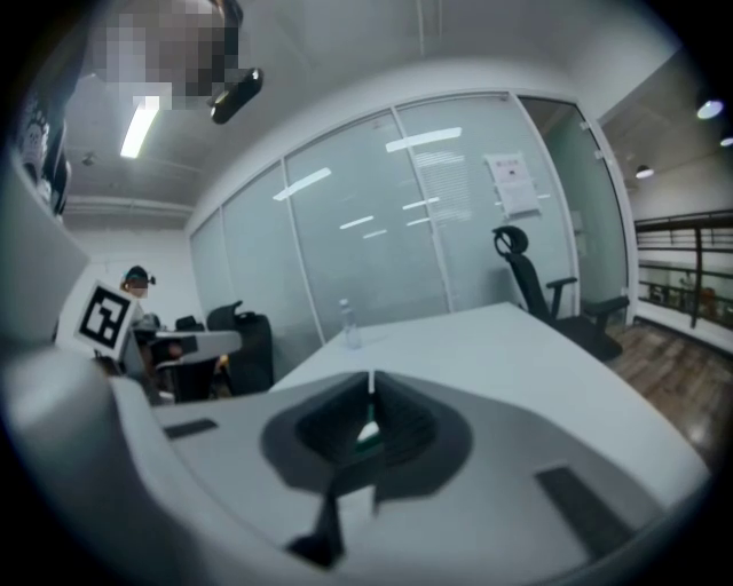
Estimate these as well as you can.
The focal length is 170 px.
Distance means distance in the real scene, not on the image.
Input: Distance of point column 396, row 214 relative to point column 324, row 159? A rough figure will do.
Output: 82 cm.
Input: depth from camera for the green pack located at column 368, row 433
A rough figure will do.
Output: 22 cm.
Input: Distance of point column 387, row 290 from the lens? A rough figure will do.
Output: 126 cm.
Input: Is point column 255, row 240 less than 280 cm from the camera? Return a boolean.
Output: True
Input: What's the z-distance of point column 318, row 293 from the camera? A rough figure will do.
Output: 143 cm.
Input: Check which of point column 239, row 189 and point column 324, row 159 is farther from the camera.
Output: Point column 239, row 189.
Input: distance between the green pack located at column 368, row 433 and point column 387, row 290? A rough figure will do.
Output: 107 cm.
